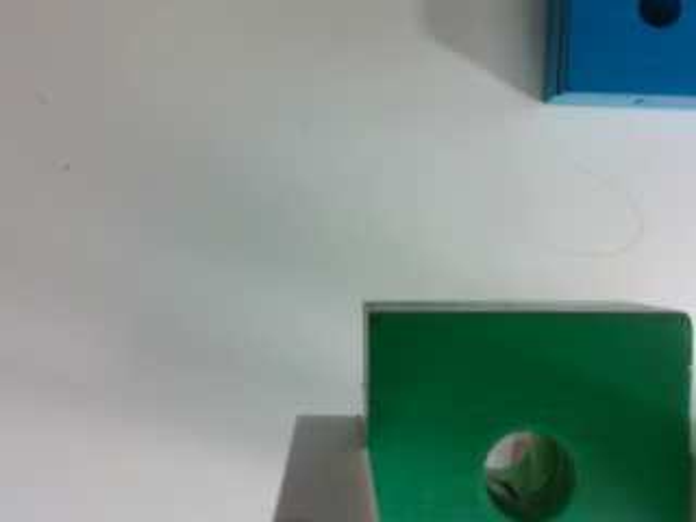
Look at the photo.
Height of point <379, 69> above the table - 0.0 inches
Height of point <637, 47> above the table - 1.1 inches
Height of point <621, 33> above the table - 1.1 inches
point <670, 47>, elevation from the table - 1.1 inches
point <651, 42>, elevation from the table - 1.1 inches
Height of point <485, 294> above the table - 0.0 inches
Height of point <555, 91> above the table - 0.8 inches
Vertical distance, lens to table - 11.6 inches
